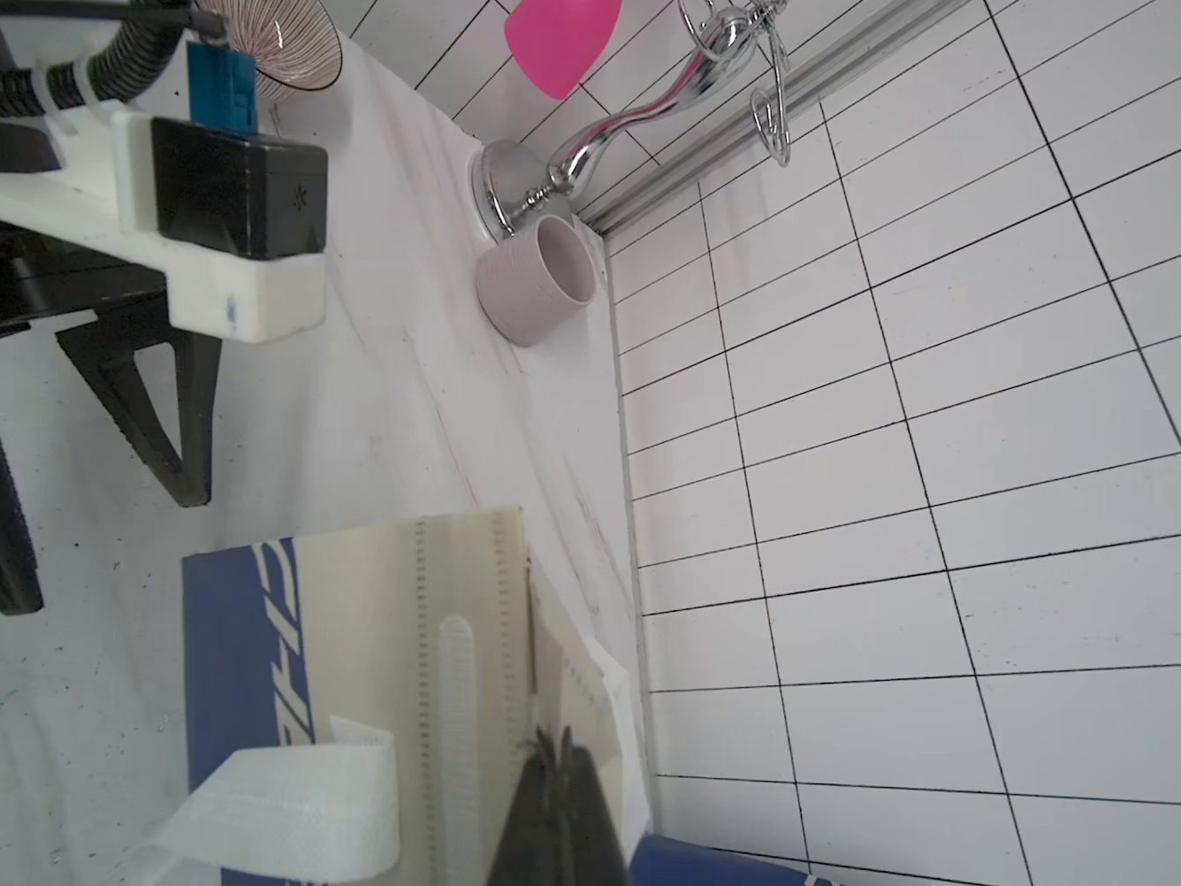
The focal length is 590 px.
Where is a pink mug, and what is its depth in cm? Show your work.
Location: (535, 279)
Edges: (486, 314), (585, 245)
Size in the image = sqrt((585 - 486)**2 + (314 - 245)**2) = 121 px
Physical size ~ 12.5 cm
Depth = focal length * physical size / size in the image = 590 * 12.5 / 121 = 61.0 cm
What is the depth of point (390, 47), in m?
0.639
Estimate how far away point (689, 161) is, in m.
0.767
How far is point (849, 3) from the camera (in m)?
0.629
